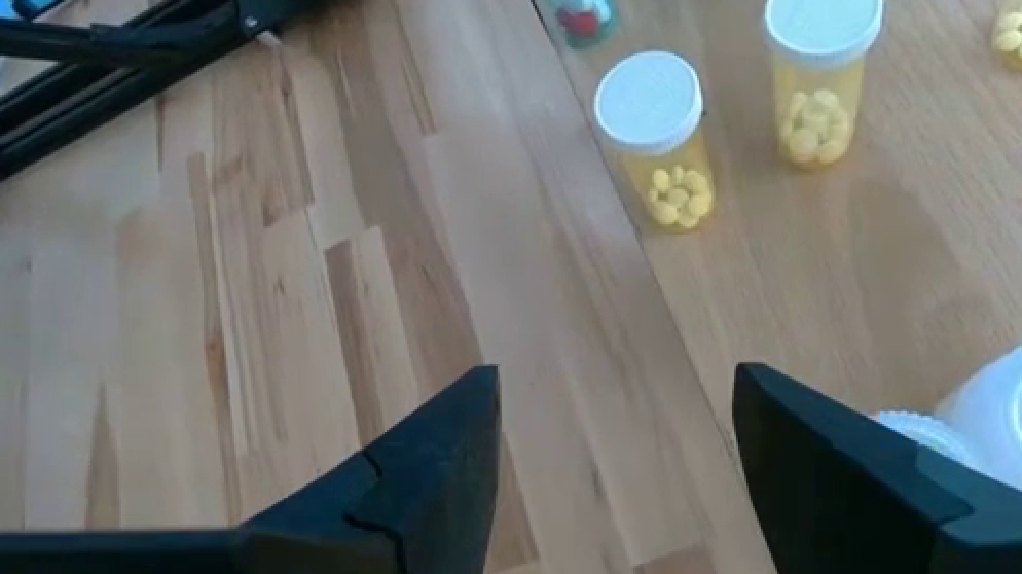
**Question:** To centre the white cap seen at x=823, y=17 by extending the frame, which side should I extend, left or right?
Options: right | left
**Answer:** right

**Question:** Suppose a robot drags the white cap seen at x=823, y=17 a little to the left. Relative to the image, is that away from the centre or toward the centre?
Options: toward the centre | away from the centre
**Answer:** toward the centre

